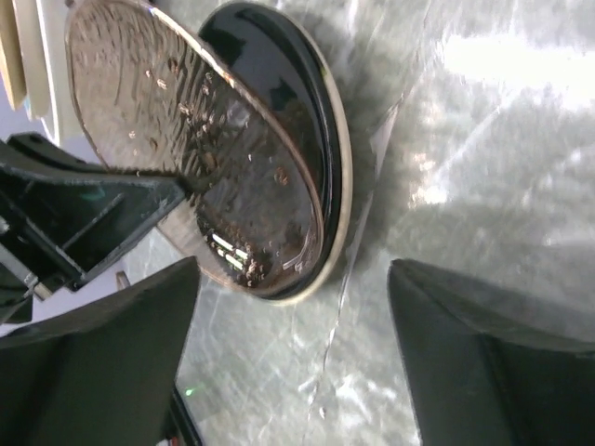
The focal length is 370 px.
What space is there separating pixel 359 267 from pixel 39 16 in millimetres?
287

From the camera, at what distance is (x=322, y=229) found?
0.150 meters

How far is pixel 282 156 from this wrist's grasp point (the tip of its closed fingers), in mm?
45

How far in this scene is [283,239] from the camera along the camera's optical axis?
6.80 inches

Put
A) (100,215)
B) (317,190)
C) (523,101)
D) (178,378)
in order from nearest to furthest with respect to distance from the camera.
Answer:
(523,101) → (317,190) → (100,215) → (178,378)

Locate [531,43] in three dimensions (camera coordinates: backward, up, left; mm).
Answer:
(-99, 49, -62)

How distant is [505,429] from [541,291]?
2.26 inches

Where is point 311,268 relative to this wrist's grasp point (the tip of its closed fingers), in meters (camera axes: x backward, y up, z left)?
(-0.012, -0.003, -0.009)

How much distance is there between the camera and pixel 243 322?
0.282 meters

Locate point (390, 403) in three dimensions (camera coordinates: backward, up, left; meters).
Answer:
(-0.168, -0.084, -0.039)

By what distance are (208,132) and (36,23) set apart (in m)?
0.216

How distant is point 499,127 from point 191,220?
0.563ft

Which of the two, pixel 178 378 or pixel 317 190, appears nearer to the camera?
pixel 317 190

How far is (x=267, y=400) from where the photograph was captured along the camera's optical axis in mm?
273

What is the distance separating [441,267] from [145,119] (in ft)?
0.529

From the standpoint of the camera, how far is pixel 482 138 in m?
0.114

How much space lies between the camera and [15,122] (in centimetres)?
49.5

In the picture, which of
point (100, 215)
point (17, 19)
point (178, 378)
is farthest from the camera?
point (178, 378)

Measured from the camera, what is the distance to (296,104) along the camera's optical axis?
143mm

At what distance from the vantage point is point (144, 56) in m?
0.163

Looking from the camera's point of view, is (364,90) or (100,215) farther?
(100,215)

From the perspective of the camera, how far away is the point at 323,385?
8.21 inches

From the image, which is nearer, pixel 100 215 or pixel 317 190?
pixel 317 190

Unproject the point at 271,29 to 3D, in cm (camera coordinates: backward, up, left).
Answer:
(-14.5, 7.6, 1.3)

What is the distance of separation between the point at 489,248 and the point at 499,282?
0.011 m

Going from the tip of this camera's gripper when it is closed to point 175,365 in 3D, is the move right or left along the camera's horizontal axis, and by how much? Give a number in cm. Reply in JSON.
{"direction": "left", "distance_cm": 3.9}

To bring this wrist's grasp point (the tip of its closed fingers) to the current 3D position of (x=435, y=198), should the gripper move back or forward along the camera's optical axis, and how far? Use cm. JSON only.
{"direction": "back", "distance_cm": 1.8}
